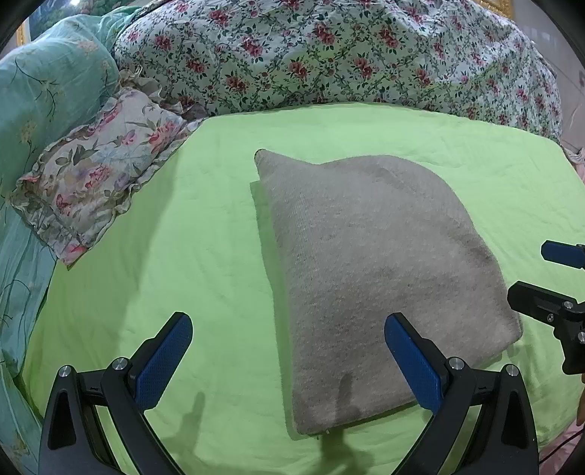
- Say the depth of the spot at pixel 437,343. Roughly is fine.
- about 15 centimeters
- closest to cam between the spot at pixel 424,250 and the spot at pixel 250,194?
- the spot at pixel 424,250
- Report the depth value at the spot at pixel 311,318. Roughly is fine.
- about 16 centimeters
- quick check: the spot at pixel 266,173 or the spot at pixel 264,411 closer to cam?
- the spot at pixel 264,411
- From the spot at pixel 266,173, how far is the spot at pixel 424,250? Roughly is fine.
- about 20 centimeters
- Does the spot at pixel 235,224 lie beyond 20 centimeters of the camera?
- yes
- What's the length of the vector from the spot at pixel 311,318 to the spot at pixel 250,194? Roughly is fine.
- about 23 centimeters
